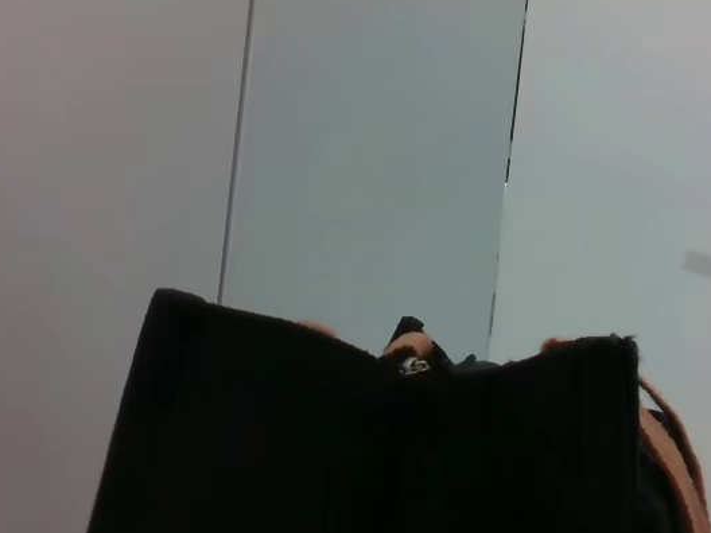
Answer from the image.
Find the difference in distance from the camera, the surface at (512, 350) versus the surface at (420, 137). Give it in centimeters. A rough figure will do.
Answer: 12
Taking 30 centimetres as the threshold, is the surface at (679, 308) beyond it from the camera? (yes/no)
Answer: Yes
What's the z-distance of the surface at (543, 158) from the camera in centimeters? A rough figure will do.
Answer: 87
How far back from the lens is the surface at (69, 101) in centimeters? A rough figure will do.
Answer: 47
